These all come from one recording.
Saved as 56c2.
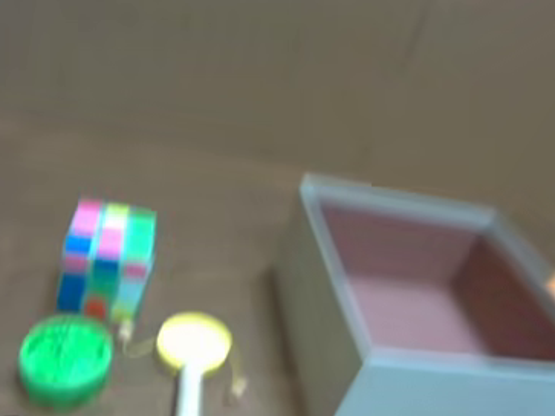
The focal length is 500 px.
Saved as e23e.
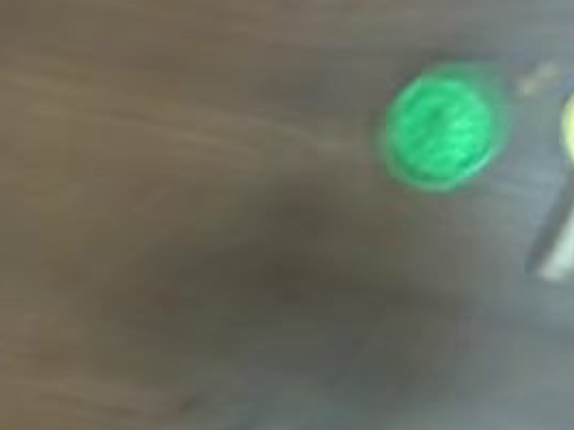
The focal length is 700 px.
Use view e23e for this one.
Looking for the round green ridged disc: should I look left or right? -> Right.
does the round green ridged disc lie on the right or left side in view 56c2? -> Left.
